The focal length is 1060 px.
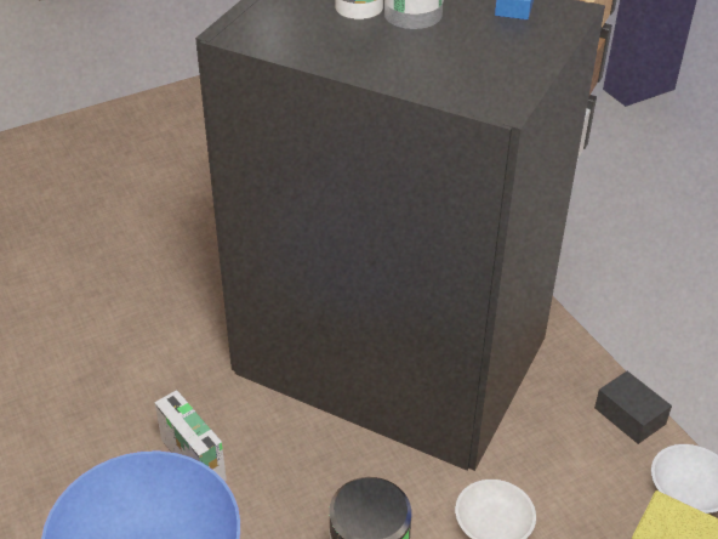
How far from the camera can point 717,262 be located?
8.813ft

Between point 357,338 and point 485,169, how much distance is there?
0.914 ft

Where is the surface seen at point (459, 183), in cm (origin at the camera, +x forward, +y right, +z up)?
(88.0, 8.3, 7.1)

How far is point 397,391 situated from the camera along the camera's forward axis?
109.1 centimetres

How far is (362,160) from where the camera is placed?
91.4 centimetres

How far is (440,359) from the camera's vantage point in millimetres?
1029

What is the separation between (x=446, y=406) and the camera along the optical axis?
1.068 m

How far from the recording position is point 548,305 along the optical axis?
1.209 metres

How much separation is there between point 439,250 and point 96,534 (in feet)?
1.459

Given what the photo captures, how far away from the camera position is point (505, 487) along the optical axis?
1086 millimetres

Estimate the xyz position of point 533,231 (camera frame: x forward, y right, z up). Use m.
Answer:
(0.992, 0.162, 0.036)

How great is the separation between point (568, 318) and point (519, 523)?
304mm

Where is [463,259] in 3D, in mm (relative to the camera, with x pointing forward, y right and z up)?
(931, 92, 9)

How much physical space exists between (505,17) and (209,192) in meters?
0.621

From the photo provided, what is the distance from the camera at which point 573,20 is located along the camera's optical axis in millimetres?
944

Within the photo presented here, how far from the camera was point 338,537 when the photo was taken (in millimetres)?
942
